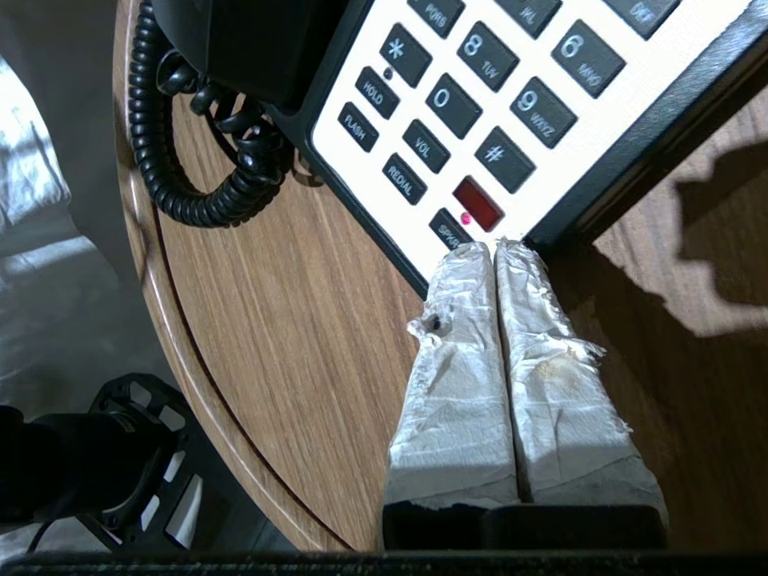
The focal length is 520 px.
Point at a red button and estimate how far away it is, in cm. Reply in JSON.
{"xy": [478, 202], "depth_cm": 13.9}
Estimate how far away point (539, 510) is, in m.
0.068
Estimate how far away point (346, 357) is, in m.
0.222
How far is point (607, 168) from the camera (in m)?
0.118
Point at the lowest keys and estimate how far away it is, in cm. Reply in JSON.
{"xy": [454, 107], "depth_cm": 13.5}
